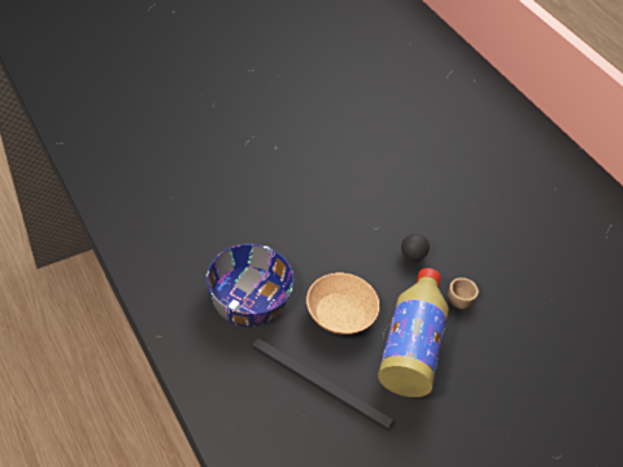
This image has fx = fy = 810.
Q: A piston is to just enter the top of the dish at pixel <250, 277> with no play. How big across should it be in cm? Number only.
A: 11.2
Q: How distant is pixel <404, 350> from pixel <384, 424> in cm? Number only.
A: 9.3
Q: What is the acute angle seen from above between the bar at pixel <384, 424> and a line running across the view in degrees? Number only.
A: 32
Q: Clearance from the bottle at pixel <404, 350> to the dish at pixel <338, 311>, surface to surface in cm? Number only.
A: 2.0
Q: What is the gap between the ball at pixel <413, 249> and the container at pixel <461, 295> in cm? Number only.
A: 5.4
